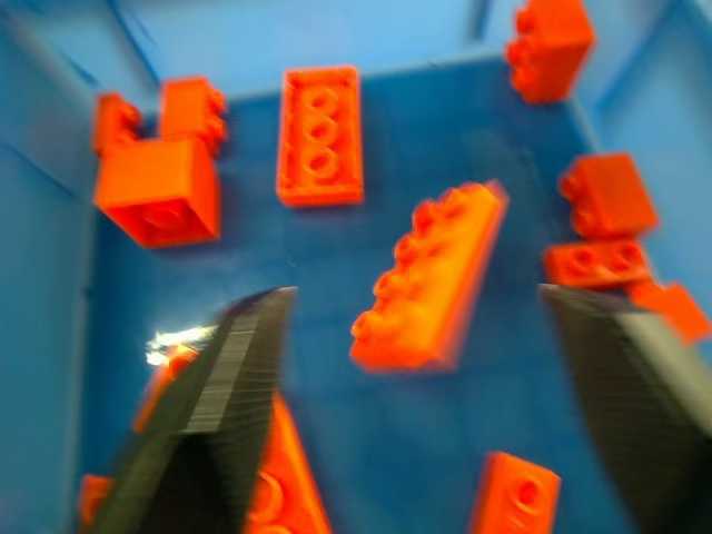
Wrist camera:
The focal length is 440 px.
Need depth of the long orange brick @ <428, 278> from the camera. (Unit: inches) Roughly 5.1 inches.
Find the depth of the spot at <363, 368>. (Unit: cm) The depth is 15.4 centimeters.
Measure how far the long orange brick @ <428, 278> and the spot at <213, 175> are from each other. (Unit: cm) approx 10.4 centimeters
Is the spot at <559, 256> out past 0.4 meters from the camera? No
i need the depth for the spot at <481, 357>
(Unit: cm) I'd estimate 15.4 centimeters.
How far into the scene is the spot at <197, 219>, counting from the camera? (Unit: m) Looks like 0.171 meters.
